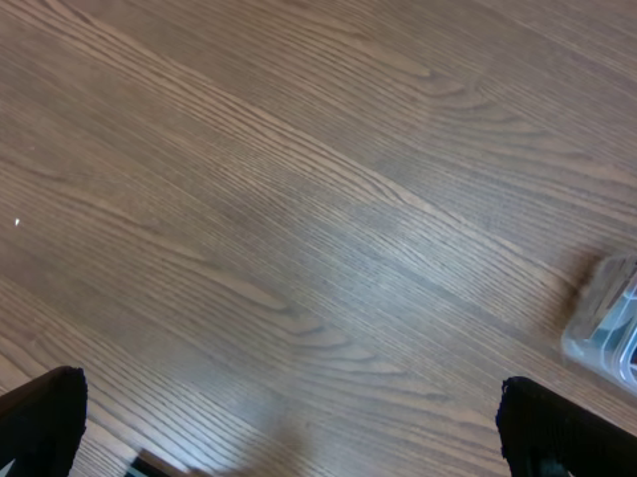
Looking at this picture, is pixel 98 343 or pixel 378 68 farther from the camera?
pixel 378 68

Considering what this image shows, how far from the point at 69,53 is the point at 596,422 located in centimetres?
52.8

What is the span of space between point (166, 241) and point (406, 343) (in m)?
0.262

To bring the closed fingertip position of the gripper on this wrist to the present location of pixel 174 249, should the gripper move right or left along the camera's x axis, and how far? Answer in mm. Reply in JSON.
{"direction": "left", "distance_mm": 139}

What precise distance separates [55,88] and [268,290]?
1.017 feet

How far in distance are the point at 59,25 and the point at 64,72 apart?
0.170 ft

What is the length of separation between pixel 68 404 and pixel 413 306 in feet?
1.251

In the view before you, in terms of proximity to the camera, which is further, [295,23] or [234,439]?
[295,23]

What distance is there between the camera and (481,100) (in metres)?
0.453

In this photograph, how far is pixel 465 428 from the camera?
0.432 meters

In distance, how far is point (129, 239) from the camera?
0.427 m

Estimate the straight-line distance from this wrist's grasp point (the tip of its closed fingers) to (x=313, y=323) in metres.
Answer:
0.340

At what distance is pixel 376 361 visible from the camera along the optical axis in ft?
1.416

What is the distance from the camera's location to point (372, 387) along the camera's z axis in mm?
430

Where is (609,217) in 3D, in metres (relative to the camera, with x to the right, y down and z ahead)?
(0.293, -0.021, 0.451)

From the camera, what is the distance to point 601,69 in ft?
1.509

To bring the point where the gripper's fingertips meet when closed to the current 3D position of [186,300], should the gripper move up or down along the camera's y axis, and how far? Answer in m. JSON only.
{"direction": "down", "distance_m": 0.028}

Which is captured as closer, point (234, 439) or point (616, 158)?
point (234, 439)

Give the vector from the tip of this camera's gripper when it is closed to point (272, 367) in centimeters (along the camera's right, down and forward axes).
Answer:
(-3.9, 9.5, 33.1)

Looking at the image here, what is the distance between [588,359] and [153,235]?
1.382 ft

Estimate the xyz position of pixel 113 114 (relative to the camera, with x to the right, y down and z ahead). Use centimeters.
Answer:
(-21.4, -12.9, 43.5)

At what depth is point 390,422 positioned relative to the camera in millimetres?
429

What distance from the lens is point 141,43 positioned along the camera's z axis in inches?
17.36

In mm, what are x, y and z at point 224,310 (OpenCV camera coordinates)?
(-94, 73, 428)

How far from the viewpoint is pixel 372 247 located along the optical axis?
0.438 meters
